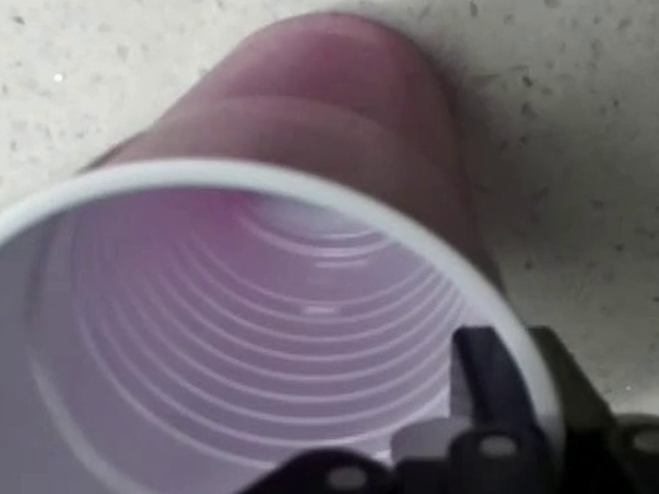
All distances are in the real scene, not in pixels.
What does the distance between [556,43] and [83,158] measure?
115mm

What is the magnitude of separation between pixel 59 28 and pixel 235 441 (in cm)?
10.8

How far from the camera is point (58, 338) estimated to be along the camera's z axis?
0.187 metres

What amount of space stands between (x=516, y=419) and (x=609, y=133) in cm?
12.4

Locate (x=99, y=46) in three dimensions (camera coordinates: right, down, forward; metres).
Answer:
(-0.053, -0.046, 0.250)

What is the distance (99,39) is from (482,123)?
0.090 meters

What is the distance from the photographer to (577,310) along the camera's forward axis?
26.5 cm

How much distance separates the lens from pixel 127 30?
247 mm

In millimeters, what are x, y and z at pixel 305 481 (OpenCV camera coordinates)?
(-3, 26, 118)

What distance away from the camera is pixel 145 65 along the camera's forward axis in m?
0.250

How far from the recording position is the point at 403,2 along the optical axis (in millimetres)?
236

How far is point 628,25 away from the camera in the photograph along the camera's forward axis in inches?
9.14

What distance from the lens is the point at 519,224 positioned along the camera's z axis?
25.7 cm

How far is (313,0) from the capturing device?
0.238 meters

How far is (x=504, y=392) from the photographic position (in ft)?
0.464

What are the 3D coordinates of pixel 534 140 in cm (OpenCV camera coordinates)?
(4.7, -2.4, 24.6)
